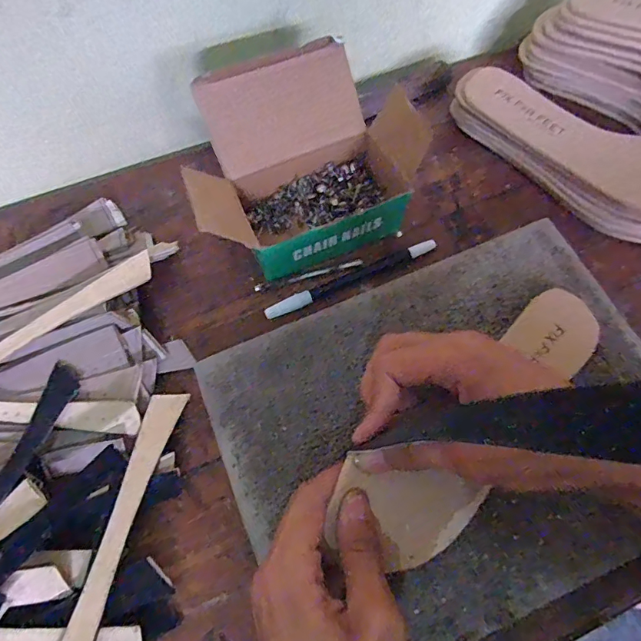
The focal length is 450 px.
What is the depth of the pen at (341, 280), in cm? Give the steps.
Edges: (265, 316), (435, 242)
True size parallel to the image plane ≈ 14.6 cm
Apparent size = sqrt((435 - 265)^2 + (316 - 242)^2) = 185 px
Depth = focal length * true size / apparent size = 450 * 14.6 / 185 = 35.5 cm
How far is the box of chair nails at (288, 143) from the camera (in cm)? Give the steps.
Edges: (188, 199), (429, 123)
True size parallel to the image plane ≈ 19.4 cm
Apparent size = sqrt((429 - 188)^2 + (199 - 123)^2) = 253 px
Depth = focal length * true size / apparent size = 450 * 19.4 / 253 = 34.5 cm
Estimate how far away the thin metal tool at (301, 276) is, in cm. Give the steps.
Edges: (253, 289), (362, 261)
True size parallel to the image plane ≈ 8.9 cm
Apparent size = sqrt((362 - 253)^2 + (289 - 261)^2) = 113 px
Depth = focal length * true size / apparent size = 450 * 8.9 / 113 = 35.4 cm
